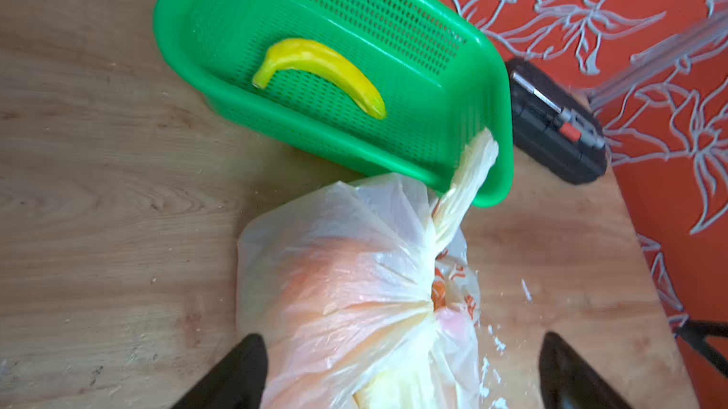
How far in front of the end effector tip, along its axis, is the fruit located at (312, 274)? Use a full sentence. The remaining forward travel before the fingers are even with the fruit located at (312, 274) is 106 millimetres.
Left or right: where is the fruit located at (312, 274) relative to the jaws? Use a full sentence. From the hand's current position, the fruit located at (312, 274) is to the left.
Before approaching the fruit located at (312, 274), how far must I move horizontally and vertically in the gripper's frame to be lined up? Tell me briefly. You'd move 58 millimetres to the left and 73 millimetres down.
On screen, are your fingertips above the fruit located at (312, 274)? No.
